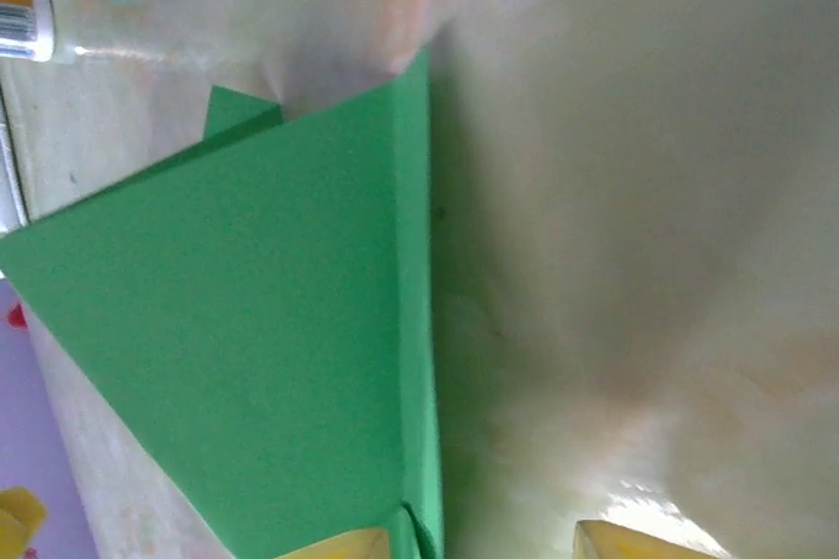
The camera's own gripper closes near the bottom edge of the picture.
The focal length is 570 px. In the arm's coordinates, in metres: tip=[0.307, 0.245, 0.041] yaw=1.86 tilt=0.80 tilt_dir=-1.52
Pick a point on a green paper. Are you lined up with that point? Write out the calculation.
Green paper: at (238, 291)
Where the gripper would land if lowered vertically: (580, 483)
Gap right in the image ~ -0.059 m
Gap up in the image ~ 0.037 m
Image right, in the arm's axes = (cos(yaw), sin(yaw)) = (cos(1.86), sin(1.86)) = (-0.285, 0.958)
Image up, in the arm's axes = (-sin(yaw), cos(yaw)) = (-0.958, -0.285)
Move = gap right * image right + gap up * image up = -0.059 * (-0.285, 0.958) + 0.037 * (-0.958, -0.285) = (-0.019, -0.067) m
Target = tip + move = (0.307, 0.245) + (-0.019, -0.067) = (0.288, 0.178) m
Length of the move = sqrt((-0.019)**2 + (-0.067)**2) = 0.070 m
Lined up (within 0.02 m)? 0.070 >= 0.02, so no
